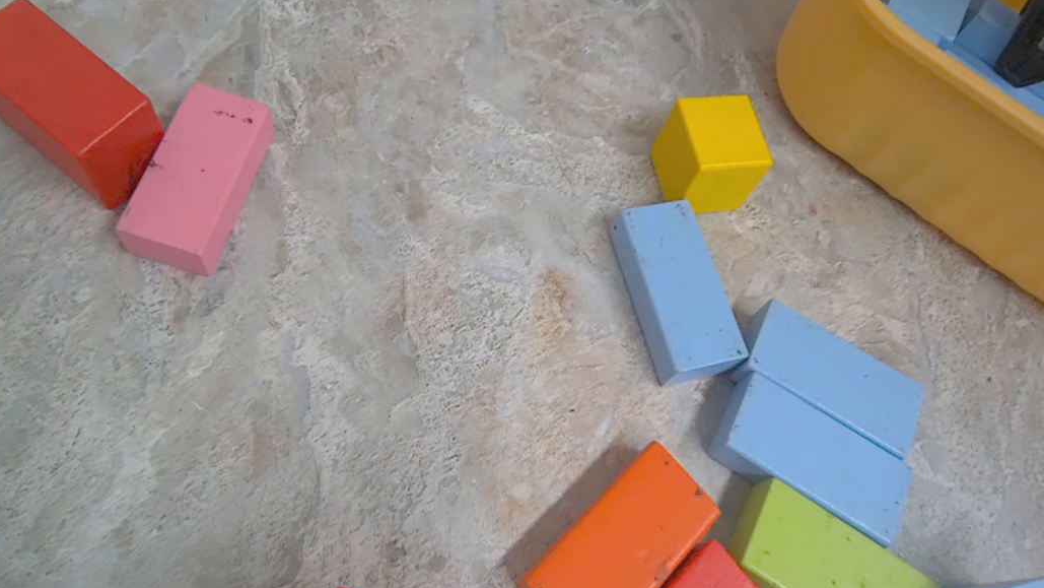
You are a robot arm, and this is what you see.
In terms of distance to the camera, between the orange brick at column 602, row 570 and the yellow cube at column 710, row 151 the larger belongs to the yellow cube.
